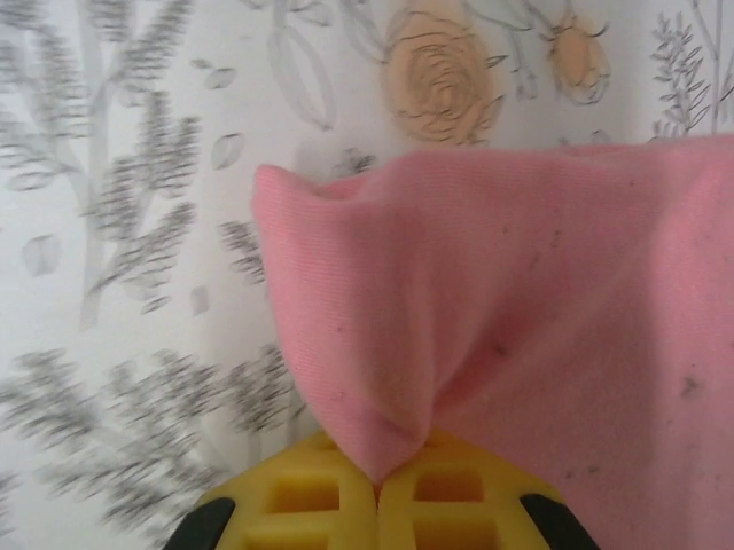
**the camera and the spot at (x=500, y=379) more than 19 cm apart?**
No

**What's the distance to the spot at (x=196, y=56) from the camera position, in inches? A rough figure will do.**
3 in

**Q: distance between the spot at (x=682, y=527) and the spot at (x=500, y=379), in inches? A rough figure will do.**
3 in

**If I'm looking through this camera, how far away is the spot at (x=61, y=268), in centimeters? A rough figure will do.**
8 cm

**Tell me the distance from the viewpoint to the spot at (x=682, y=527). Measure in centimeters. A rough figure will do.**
13 cm

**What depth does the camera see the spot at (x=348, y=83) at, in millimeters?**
91 mm

